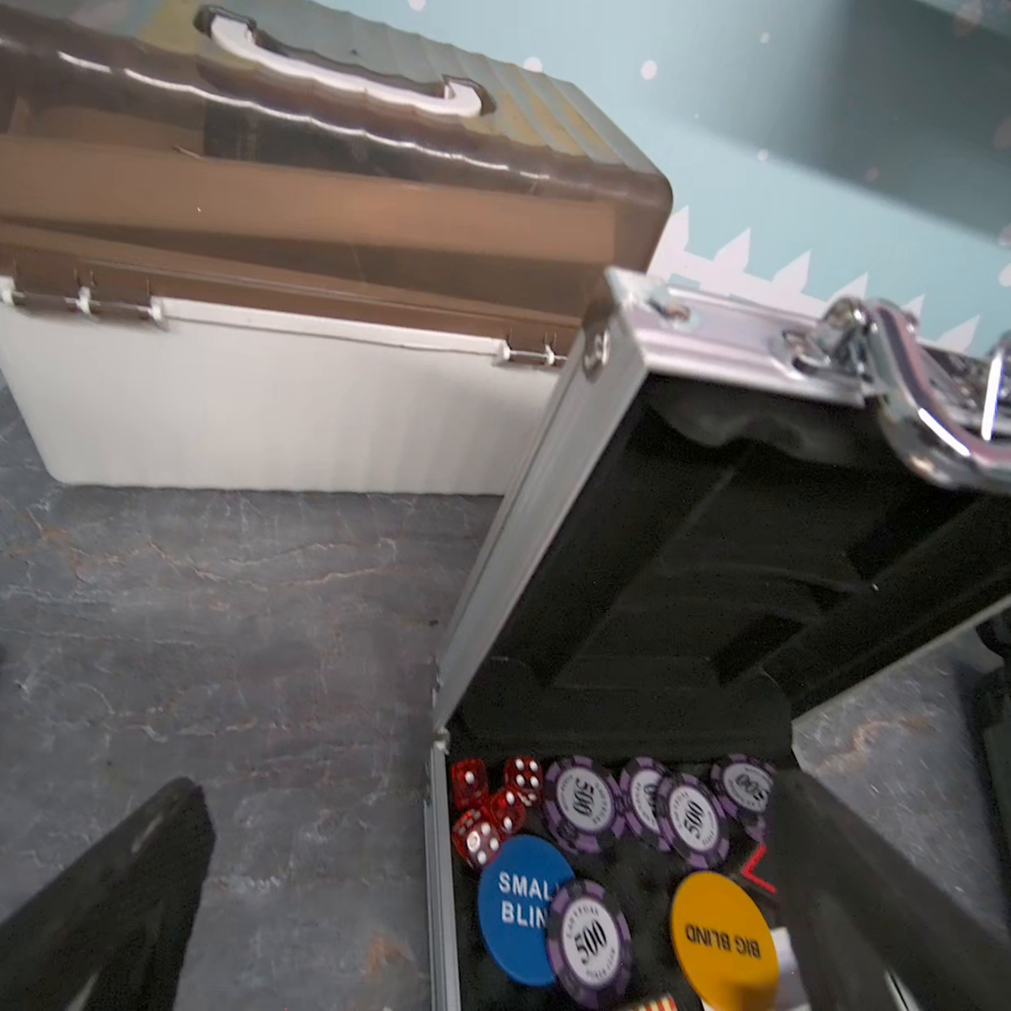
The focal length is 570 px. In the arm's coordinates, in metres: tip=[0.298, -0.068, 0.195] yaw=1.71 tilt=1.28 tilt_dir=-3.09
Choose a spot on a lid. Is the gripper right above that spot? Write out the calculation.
Lid: pixel (288, 156)
Spot straight below the gripper: (358, 984)
Error right in the picture ≈ -0.082 m
Error up in the picture ≈ 0.211 m
Picture right, in the arm's axes = (cos(yaw), sin(yaw)) = (cos(1.71), sin(1.71)) = (-0.139, 0.990)
Picture up, in the arm's axes = (-sin(yaw), cos(yaw)) = (-0.990, -0.139)
Move = error right * picture right + error up * picture up = -0.082 * (-0.139, 0.990) + 0.211 * (-0.990, -0.139) = (-0.197, -0.111) m
Target = tip + move = (0.298, -0.068) + (-0.197, -0.111) = (0.101, -0.179) m
Distance to move = sqrt((-0.197)^2 + (-0.111)^2) = 0.226 m
Lined up (within 0.02 m)? 0.226 >= 0.02, so no
